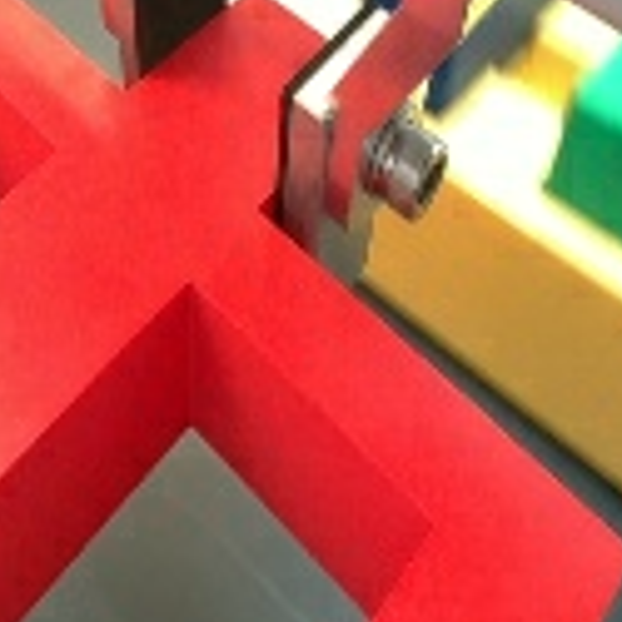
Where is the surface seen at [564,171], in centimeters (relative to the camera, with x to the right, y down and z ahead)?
(7.5, -3.1, 24.8)

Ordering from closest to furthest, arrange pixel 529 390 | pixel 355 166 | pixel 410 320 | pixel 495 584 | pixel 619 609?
pixel 495 584, pixel 355 166, pixel 619 609, pixel 529 390, pixel 410 320

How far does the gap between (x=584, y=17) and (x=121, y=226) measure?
0.24 metres

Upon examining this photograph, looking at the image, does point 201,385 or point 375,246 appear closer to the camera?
point 201,385

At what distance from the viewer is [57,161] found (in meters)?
0.14

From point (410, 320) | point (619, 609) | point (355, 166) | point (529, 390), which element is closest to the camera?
point (355, 166)

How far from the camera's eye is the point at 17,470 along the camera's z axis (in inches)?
4.19

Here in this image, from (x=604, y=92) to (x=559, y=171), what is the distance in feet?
0.07

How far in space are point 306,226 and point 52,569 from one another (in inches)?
2.50

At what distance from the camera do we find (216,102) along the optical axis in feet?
0.48

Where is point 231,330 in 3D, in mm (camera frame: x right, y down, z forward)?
(-13, 2, 123)

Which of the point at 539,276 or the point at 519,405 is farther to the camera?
the point at 519,405

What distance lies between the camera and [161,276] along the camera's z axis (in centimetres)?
12.5

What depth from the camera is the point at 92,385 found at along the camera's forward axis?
0.372ft

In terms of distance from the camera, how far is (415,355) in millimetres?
123

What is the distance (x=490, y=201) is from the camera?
9.88 inches

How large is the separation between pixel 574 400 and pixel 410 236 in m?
0.07

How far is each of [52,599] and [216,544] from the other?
0.05m

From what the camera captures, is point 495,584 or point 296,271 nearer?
point 495,584

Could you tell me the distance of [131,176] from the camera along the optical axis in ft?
0.44

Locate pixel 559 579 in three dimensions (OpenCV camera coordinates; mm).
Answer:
(33, 27, 108)

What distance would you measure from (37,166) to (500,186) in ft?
0.51

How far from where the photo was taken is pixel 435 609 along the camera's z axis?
103mm
